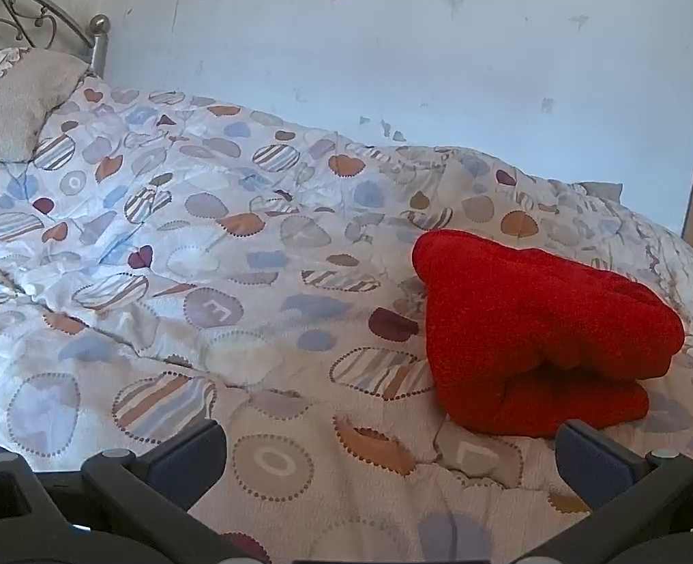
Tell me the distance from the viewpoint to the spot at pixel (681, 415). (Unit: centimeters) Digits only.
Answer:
34.8
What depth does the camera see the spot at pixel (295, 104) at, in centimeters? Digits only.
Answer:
171.5
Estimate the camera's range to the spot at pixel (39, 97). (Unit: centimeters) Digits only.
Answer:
79.7
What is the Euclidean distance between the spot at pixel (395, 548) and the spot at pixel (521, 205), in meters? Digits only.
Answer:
0.711
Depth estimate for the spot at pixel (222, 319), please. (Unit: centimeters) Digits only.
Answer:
45.3
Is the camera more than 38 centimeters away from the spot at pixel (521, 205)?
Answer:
Yes
